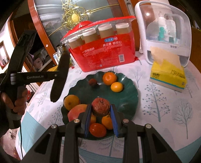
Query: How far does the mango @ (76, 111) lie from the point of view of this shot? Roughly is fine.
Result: 0.15m
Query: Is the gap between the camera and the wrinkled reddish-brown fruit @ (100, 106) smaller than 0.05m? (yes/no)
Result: No
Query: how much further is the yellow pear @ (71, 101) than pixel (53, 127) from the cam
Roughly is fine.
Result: 0.14m
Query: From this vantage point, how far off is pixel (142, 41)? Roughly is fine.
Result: 0.24m
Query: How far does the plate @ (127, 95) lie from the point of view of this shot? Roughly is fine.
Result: 0.21m
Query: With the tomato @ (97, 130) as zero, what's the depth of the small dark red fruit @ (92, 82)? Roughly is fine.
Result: 0.14m
